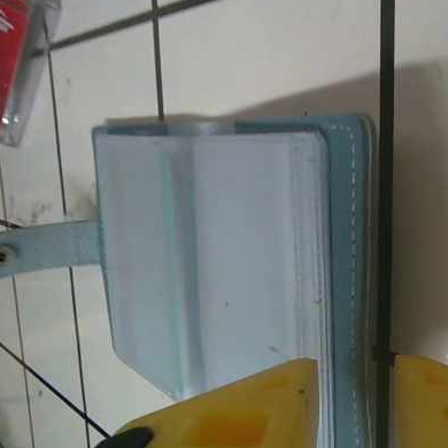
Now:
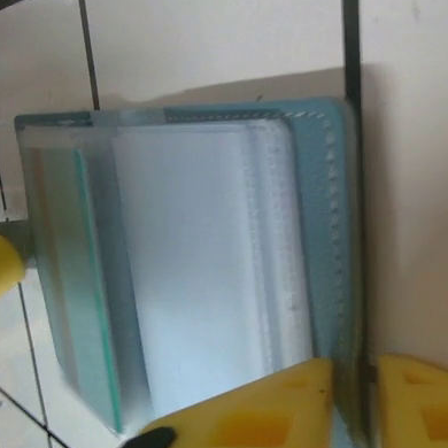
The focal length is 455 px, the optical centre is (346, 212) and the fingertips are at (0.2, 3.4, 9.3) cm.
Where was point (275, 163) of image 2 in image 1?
[311, 171]
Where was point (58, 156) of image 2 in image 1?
[134, 162]
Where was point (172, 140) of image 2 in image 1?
[236, 149]
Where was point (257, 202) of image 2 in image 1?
[298, 205]
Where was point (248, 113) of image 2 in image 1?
[295, 126]
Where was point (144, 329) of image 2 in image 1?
[203, 313]
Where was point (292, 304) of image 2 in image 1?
[317, 298]
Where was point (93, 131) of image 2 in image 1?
[169, 140]
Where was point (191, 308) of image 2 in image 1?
[242, 301]
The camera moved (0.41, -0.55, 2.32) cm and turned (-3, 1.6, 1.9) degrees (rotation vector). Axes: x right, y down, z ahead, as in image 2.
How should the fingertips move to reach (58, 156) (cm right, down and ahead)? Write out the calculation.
Match in image 1: (134, 162)
Lens distortion: small
Without the rotation = (134, 162) rotated by (3, -1.6, -1.9) degrees = (115, 144)
Shift in x = 115 - 58 = 57 px
Pixels from centre = 115 - 346 = -231 px
Depth = (focal length * move right - pixels from centre * move ahead) / shift = (455 * 0.41 - (-231) * 2.32) / 57 = (186.55 - (-535.92)) / 57 = 722.47 / 57 = 12.7 cm
Right of the camera = (x - centre x) * depth / focal length = (58 - 346) * 12.7 / 455 = -8.0 cm
Down from the camera = (y - centre y) * depth / focal length = (156 - 212) * 12.7 / 455 = -1.6 cm
From the fingertips = (right, down, depth) - fingertips = (-8.0, -1.6, 12.7) - (0.2, 3.4, 9.3) = (-8.2, -5.0, 3.4) cm
Between the fingers? no
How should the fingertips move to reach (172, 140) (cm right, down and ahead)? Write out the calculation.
Match in image 1: (236, 149)
Lens distortion: small
Without the rotation = (236, 149) rotated by (3, -1.6, -1.9) degrees = (219, 128)
Shift in x = 219 - 172 = 47 px
Pixels from centre = 219 - 346 = -127 px
Depth = (focal length * move right - pixels from centre * move ahead) / shift = (455 * 0.41 - (-127) * 2.32) / 47 = (186.55 - (-294.64)) / 47 = 481.19 / 47 = 10.2 cm
Right of the camera = (x - centre x) * depth / focal length = (172 - 346) * 10.2 / 455 = -3.9 cm
Down from the camera = (y - centre y) * depth / focal length = (140 - 212) * 10.2 / 455 = -1.6 cm
From the fingertips = (right, down, depth) - fingertips = (-3.9, -1.6, 10.2) - (0.2, 3.4, 9.3) = (-4.1, -5.0, 0.9) cm
Between the fingers? no
